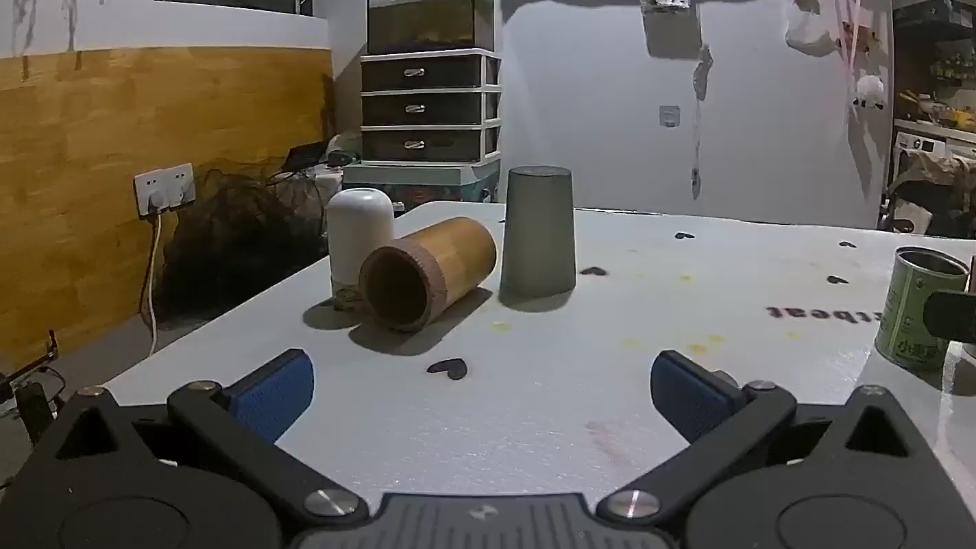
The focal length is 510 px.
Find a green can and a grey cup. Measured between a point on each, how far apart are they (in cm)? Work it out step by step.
Green can: pixel (903, 345), depth ≈ 28.5 cm
Grey cup: pixel (538, 240), depth ≈ 46.2 cm
Gap across the image ≈ 28.6 cm
Depth gap = 46.2 - 28.5 = 17.7 cm
Distance = √(gap across the image² + depth gap²) = √(28.6² + 17.7²) = 33.6 cm
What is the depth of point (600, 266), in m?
0.534
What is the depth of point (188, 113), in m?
0.973
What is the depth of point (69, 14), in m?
0.638
